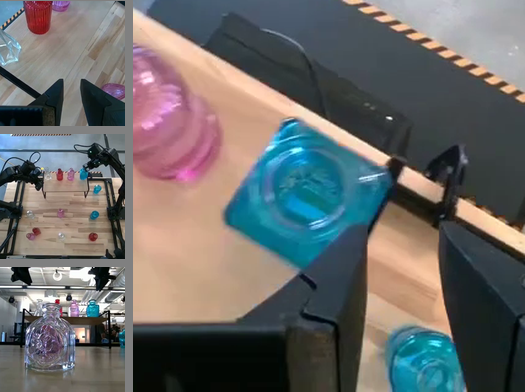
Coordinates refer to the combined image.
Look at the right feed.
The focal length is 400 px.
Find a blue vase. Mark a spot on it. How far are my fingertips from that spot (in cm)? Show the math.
Where the fingertips would meet: at (404, 238), depth ≈ 10.9 cm
Blue vase: at (309, 189), depth ≈ 18.6 cm
Ahead = object depth - fingertip depth = 18.6 - 10.9 = 7.7 cm
Right of the fingertips ≈ -3.7 cm
Down from the fingertips ≈ -0.9 cm
Straight-line distance = √(ahead² + right² + down²) = √(7.7² + (-3.7)² + (-0.9)²) = 8.6 cm
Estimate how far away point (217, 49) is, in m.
0.824
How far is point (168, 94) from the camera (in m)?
0.204
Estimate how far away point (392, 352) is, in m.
0.363
